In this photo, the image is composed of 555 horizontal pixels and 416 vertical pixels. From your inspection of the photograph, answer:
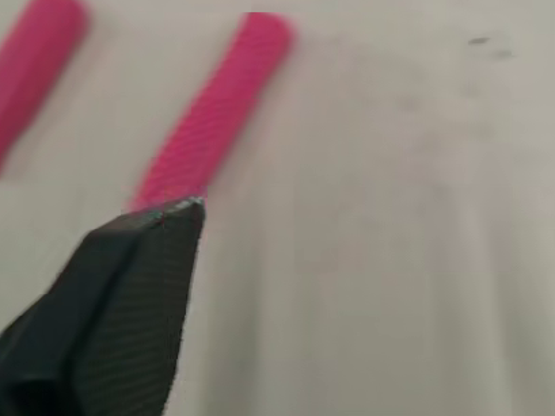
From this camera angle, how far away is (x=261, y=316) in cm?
16.9

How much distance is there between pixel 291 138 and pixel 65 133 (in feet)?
0.288

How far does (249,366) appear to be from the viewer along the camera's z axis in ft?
0.533

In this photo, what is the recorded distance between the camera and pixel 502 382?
0.485 ft

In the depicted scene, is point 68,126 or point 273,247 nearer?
point 273,247

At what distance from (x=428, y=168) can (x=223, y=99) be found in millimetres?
76

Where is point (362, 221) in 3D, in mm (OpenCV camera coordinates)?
(29, 4, 177)

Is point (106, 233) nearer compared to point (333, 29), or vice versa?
point (106, 233)

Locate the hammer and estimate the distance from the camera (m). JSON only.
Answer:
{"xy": [212, 115], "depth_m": 0.188}

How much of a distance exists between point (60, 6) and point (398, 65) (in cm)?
14.1

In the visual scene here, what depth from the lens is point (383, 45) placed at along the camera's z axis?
0.678 feet

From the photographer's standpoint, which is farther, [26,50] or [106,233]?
[26,50]

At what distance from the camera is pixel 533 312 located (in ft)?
0.506

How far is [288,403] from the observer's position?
15.5 cm

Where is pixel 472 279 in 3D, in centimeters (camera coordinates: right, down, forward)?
(6.1, 2.2, 16.2)

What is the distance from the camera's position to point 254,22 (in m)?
0.208

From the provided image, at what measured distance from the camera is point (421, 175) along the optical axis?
0.180m
